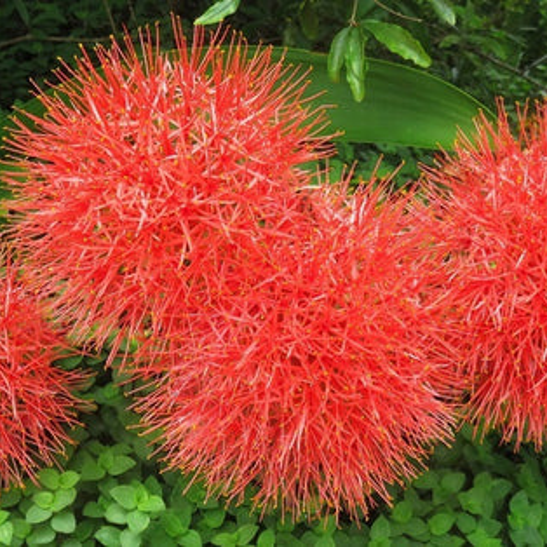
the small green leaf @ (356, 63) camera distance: 65.9 centimeters
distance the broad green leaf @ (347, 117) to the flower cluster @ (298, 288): 21.8 centimeters
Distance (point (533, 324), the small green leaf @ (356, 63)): 18.3 centimeters
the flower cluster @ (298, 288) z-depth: 57.9 centimeters
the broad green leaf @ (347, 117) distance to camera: 76.2 centimeters
